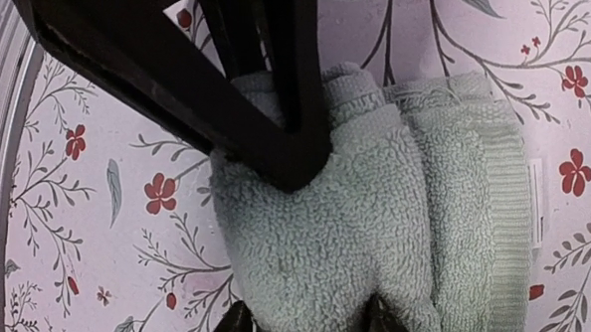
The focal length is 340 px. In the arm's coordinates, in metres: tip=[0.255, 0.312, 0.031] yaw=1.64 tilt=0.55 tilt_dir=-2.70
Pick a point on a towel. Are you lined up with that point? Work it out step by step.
Towel: at (312, 251)
Going straight down, the gripper lands at: (308, 314)
Offset right in the image ≈ 0.005 m
Offset up in the image ≈ 0.025 m
Image right, in the arm's axes = (cos(yaw), sin(yaw)) = (cos(1.64), sin(1.64)) = (-0.069, 0.998)
Image up, in the arm's axes = (-sin(yaw), cos(yaw)) = (-0.998, -0.069)
Move = offset right × image right + offset up × image up = 0.005 × (-0.069, 0.998) + 0.025 × (-0.998, -0.069) = (-0.025, 0.003) m
Target = tip + move = (0.255, 0.312) + (-0.025, 0.003) = (0.230, 0.315) m
Length of the move = √((-0.025)² + 0.003²) = 0.025 m
Lined up (within 0.02 m)? 0.025 ≥ 0.02, so no
